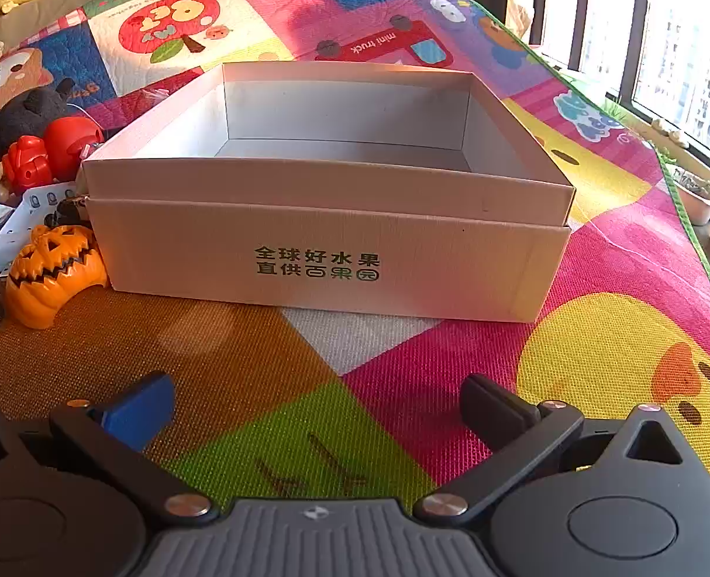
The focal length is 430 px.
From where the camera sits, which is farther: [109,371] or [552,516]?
[109,371]

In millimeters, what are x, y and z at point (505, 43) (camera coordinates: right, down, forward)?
(205, -317, 485)

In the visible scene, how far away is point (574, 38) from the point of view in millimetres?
2530

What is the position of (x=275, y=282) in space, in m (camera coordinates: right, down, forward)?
(-0.033, -0.002, 0.178)

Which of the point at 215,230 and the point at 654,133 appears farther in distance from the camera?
the point at 654,133

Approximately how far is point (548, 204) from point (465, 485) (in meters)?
0.121

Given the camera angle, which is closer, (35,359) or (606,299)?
(35,359)

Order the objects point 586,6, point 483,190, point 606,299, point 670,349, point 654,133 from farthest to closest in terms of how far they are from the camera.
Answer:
point 586,6 > point 654,133 > point 606,299 > point 670,349 > point 483,190

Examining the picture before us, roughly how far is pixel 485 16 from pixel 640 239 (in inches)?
16.68

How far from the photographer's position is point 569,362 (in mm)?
171

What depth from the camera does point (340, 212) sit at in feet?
0.518

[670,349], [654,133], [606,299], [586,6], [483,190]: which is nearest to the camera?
[483,190]

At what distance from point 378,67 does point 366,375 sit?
24.1 cm

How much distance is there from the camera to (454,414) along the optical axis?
15.1 cm

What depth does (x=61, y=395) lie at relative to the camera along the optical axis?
14.0cm

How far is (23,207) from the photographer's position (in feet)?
0.713

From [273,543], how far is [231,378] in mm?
114

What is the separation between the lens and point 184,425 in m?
0.139

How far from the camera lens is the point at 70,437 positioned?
0.065m

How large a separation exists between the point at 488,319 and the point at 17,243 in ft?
0.805

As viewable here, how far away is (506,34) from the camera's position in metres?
0.493

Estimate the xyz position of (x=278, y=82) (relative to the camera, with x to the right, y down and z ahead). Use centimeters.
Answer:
(-5.7, -15.9, 30.7)

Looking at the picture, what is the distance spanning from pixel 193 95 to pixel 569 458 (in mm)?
278
